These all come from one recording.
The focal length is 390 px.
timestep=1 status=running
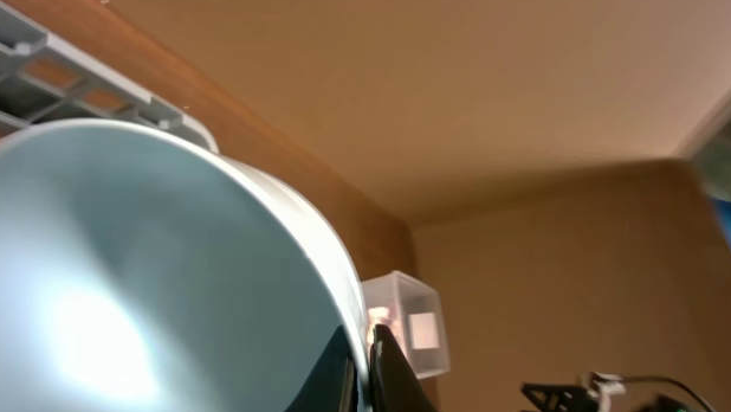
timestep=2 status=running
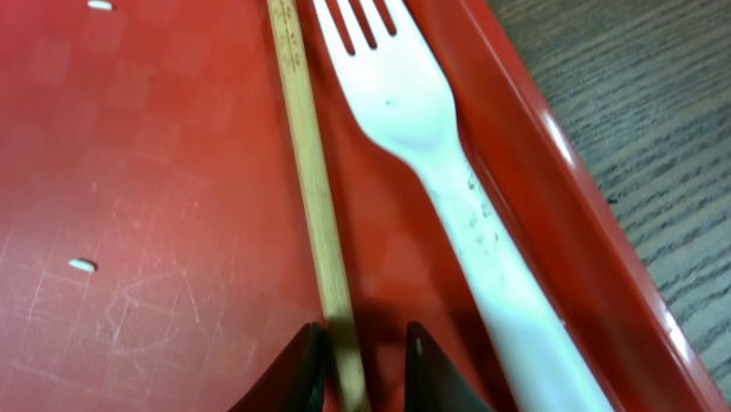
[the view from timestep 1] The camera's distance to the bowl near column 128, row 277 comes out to 14 centimeters.
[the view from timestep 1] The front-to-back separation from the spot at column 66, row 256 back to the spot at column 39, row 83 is 11 centimeters.
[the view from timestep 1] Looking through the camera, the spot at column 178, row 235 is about 13 centimeters away.
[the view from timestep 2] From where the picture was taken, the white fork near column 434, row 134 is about 10 centimeters away.
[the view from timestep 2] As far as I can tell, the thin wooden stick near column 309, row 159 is 10 centimeters from the camera.
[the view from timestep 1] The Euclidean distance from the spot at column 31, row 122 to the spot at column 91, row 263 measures 21 centimeters.
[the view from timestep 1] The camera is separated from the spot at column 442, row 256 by 113 centimeters.
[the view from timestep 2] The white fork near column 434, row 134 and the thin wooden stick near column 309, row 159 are 3 centimeters apart.
